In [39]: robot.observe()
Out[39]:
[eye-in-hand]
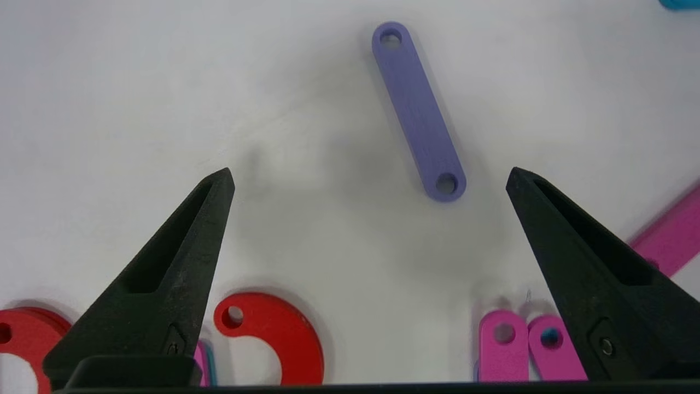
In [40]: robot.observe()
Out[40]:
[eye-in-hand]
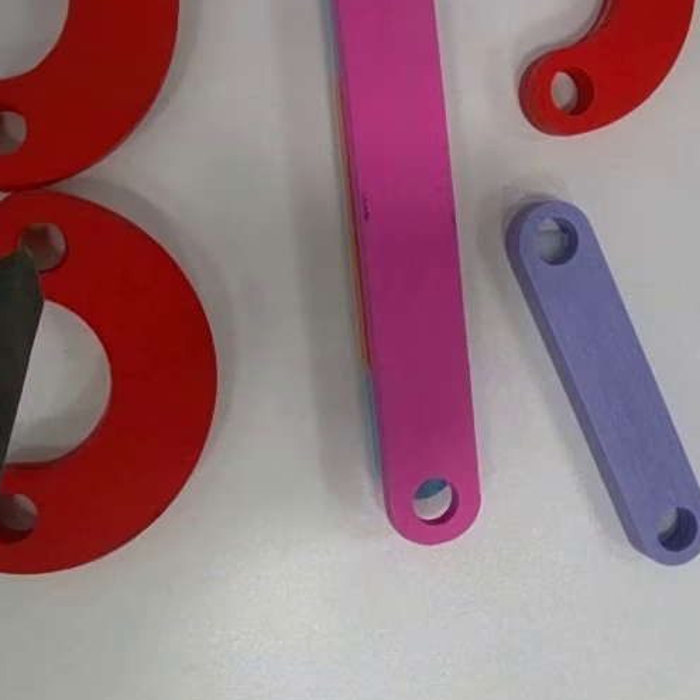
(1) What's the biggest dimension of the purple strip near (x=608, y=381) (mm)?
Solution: 88 millimeters
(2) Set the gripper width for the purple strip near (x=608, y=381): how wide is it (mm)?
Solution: 20 millimeters
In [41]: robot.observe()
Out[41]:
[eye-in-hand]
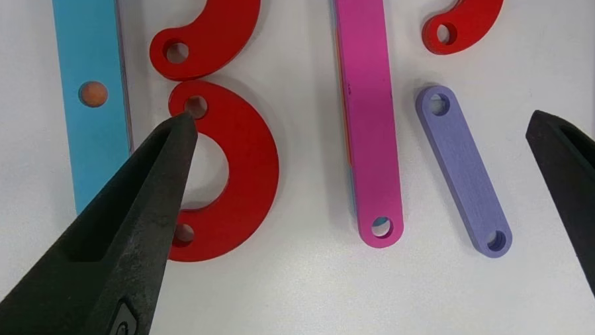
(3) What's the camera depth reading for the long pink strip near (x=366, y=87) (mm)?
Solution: 182 millimeters
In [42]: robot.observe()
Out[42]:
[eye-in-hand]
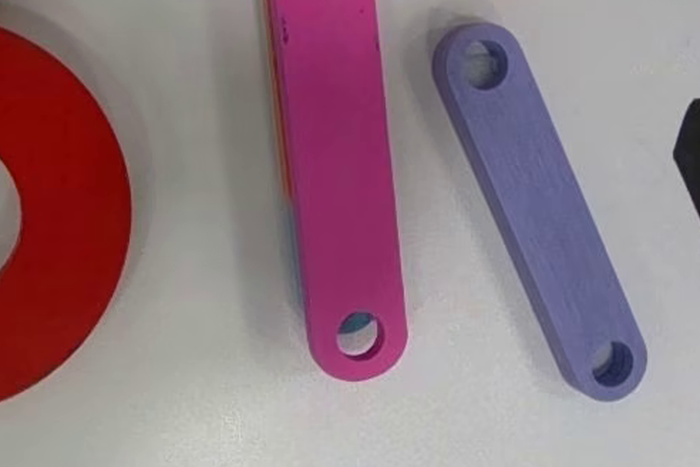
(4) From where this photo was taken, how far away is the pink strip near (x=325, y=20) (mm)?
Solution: 177 millimeters
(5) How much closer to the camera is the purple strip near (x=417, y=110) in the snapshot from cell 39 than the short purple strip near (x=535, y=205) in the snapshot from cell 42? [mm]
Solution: 30 millimeters
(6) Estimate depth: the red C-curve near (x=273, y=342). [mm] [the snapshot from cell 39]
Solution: 158 millimeters
